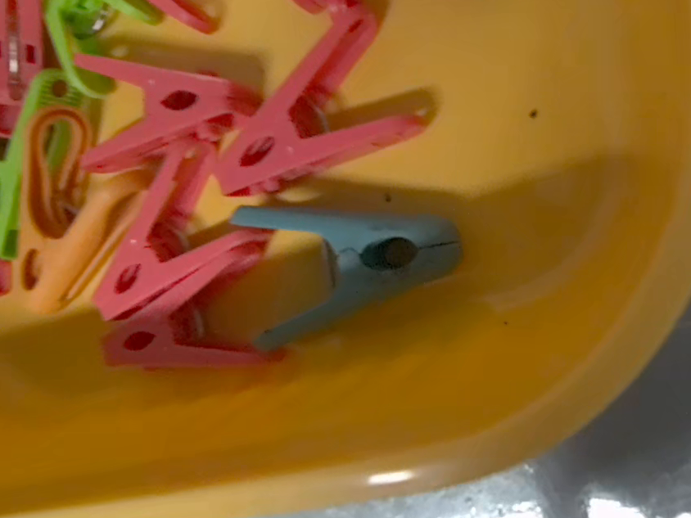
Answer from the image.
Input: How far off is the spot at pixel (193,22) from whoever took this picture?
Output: 0.164 m
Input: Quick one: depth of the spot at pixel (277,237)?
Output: 0.157 m
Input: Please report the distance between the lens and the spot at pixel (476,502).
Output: 0.136 m
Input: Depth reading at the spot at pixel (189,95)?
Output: 0.159 m
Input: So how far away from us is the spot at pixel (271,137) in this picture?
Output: 0.146 m
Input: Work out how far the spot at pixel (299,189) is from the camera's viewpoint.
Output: 0.155 m
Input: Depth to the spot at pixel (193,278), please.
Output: 0.158 m
